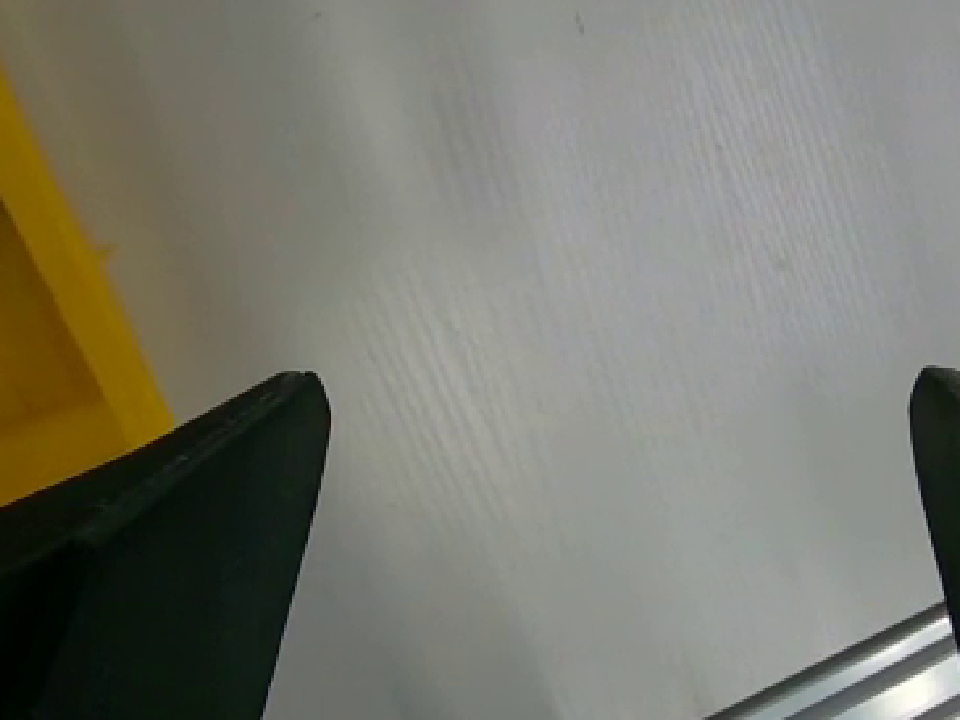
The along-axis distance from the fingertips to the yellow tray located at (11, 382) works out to 0.09 m.
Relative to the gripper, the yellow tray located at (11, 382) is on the left.
